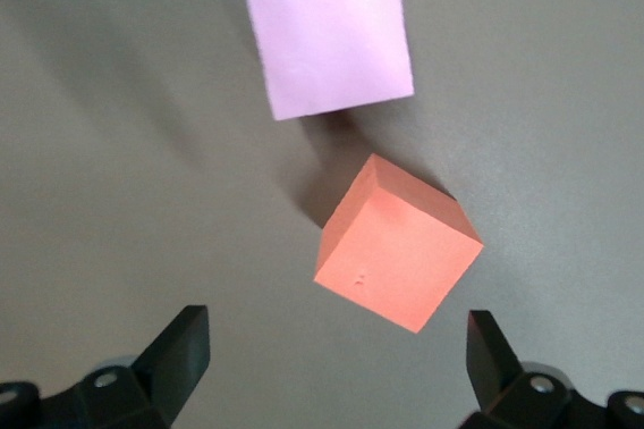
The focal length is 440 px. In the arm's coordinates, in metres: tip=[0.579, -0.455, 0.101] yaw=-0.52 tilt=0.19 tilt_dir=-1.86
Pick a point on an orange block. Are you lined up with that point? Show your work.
Orange block: at (399, 243)
Going straight down, the gripper lands at: (340, 275)
Error right in the picture ≈ 0.028 m
Error up in the picture ≈ 0.016 m
Picture right, in the arm's axes = (cos(yaw), sin(yaw)) = (cos(-0.52), sin(-0.52)) = (0.868, -0.497)
Picture up, in the arm's axes = (-sin(yaw), cos(yaw)) = (0.497, 0.868)
Move = error right · picture right + error up · picture up = 0.028 · (0.868, -0.497) + 0.016 · (0.497, 0.868) = (0.032, 0.000) m
Goal = tip + move = (0.579, -0.455) + (0.032, 0.000) = (0.611, -0.455) m
Length of the move = √(0.032² + 0.000²) = 0.032 m
Lined up (within 0.02 m)? 0.032 ≥ 0.02, so no
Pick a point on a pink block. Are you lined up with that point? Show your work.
Pink block: at (325, 18)
Going straight down, the gripper lands at: (340, 275)
Error right in the picture ≈ -0.002 m
Error up in the picture ≈ 0.114 m
Picture right, in the arm's axes = (cos(yaw), sin(yaw)) = (cos(-0.52), sin(-0.52)) = (0.868, -0.497)
Picture up, in the arm's axes = (-sin(yaw), cos(yaw)) = (0.497, 0.868)
Move = error right · picture right + error up · picture up = -0.002 · (0.868, -0.497) + 0.114 · (0.497, 0.868) = (0.055, 0.100) m
Goal = tip + move = (0.579, -0.455) + (0.055, 0.100) = (0.634, -0.355) m
Length of the move = √(0.055² + 0.100²) = 0.114 m
Lined up (within 0.02 m)? 0.114 ≥ 0.02, so no
